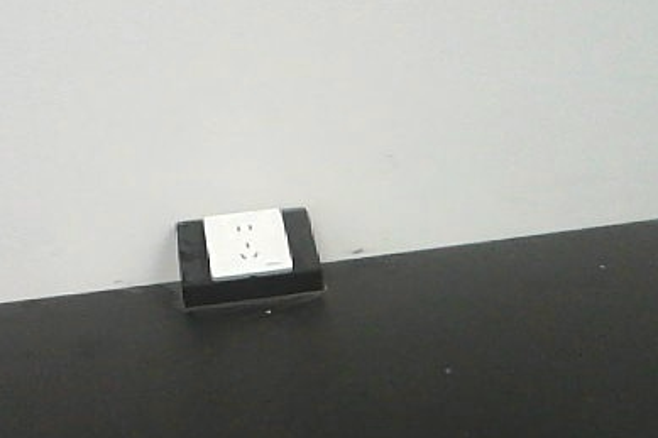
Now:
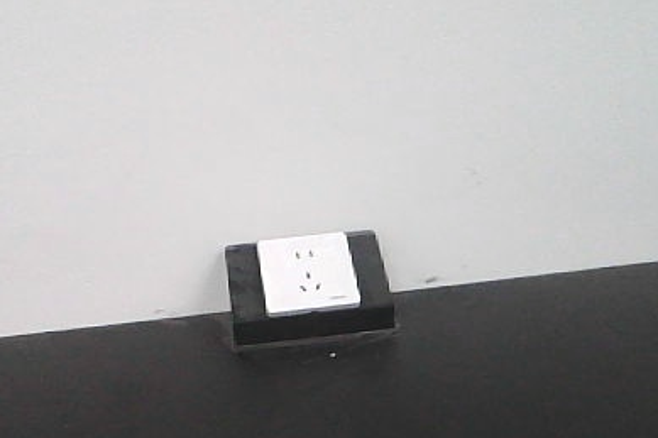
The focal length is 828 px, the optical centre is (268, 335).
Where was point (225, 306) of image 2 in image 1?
[176, 275]
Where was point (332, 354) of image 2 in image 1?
[268, 311]
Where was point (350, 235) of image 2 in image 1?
[285, 211]
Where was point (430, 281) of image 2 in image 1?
[356, 252]
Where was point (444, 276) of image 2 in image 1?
[368, 247]
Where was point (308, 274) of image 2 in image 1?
[248, 245]
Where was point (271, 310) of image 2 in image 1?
[215, 275]
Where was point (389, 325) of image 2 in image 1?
[319, 287]
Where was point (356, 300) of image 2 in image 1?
[289, 265]
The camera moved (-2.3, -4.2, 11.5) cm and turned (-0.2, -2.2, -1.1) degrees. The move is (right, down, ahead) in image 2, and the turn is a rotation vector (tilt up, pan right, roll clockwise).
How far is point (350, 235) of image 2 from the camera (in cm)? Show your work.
In image 1: (285, 211)
Lens distortion: small
Without the rotation = (285, 211) rotated by (0.2, 2.2, 1.1) degrees = (319, 209)
Shift in x = 319 - 350 = -31 px
Pixels from centre = 319 - 268 = 51 px
Depth = (focal length * move right - pixels from centre * move ahead) / shift = (828 * (-2.3) - 51 * 11.5) / (-31) = (-1904.4 - 586.5) / (-31) = -2490.9 / (-31) = 80.4 cm
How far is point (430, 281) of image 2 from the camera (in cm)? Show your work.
In image 1: (356, 252)
Lens distortion: small
Without the rotation = (356, 252) rotated by (0.2, 2.2, 1.1) degrees = (390, 251)
Shift in x = 390 - 430 = -40 px
Pixels from centre = 390 - 268 = 122 px
Depth = (focal length * move right - pixels from centre * move ahead) / shift = (828 * (-2.3) - 122 * 11.5) / (-40) = (-1904.4 - 1403) / (-40) = -3307.4 / (-40) = 82.7 cm
